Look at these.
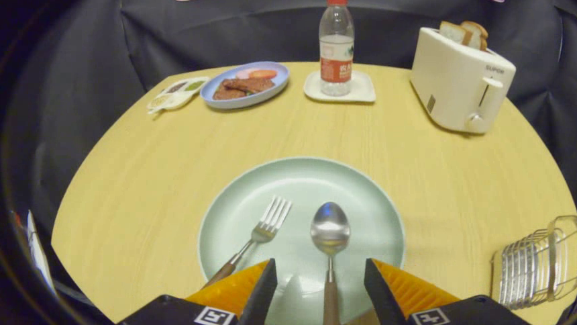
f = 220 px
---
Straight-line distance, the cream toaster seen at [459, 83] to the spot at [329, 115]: 22.5 cm.
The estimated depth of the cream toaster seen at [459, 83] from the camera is 21.9 cm.
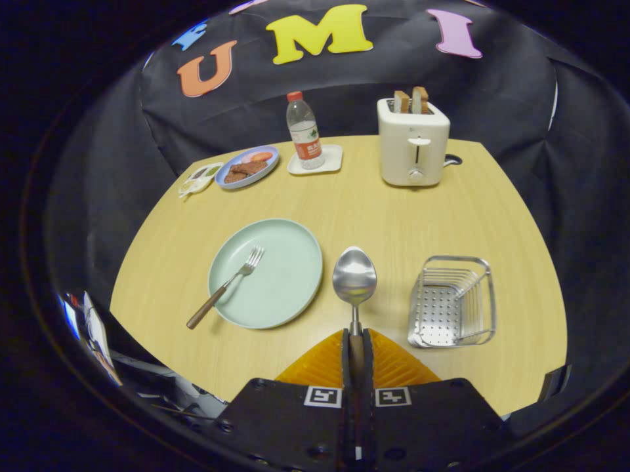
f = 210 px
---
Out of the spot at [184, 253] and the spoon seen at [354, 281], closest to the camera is the spoon seen at [354, 281].
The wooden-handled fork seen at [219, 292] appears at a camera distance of 28.8 cm.
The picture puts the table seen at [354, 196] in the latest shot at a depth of 40.7 cm.
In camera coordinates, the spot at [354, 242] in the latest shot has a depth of 33.5 cm.
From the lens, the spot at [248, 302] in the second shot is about 30.2 cm away.
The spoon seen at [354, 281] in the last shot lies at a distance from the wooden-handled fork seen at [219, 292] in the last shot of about 23.0 cm.
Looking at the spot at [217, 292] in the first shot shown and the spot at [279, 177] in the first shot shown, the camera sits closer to the spot at [217, 292] in the first shot shown.
